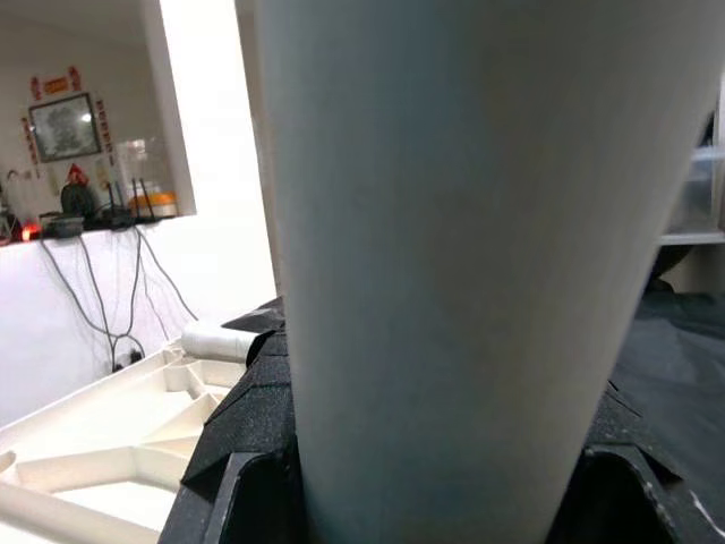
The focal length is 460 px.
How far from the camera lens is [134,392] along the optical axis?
585 millimetres

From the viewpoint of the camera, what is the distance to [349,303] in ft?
0.17

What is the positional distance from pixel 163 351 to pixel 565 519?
0.61 meters

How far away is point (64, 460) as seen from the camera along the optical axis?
422mm

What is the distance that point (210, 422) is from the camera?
6.7 cm

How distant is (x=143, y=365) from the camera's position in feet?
1.97

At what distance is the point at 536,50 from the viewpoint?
39mm

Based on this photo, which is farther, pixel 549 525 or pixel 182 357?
pixel 182 357

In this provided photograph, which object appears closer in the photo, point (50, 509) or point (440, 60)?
point (440, 60)

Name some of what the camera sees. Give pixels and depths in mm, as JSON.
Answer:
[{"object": "leg", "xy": [452, 260], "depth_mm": 47}]

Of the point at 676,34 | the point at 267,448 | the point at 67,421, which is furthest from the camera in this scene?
the point at 67,421

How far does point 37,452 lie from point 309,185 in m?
0.57

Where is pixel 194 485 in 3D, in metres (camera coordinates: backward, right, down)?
(-0.058, -0.021, 0.028)

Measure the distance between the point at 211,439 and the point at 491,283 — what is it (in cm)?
4.4

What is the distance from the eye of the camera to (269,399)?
0.07m

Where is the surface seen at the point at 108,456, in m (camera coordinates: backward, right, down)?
(-0.422, -0.233, 0.175)

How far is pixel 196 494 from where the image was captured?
0.06 meters
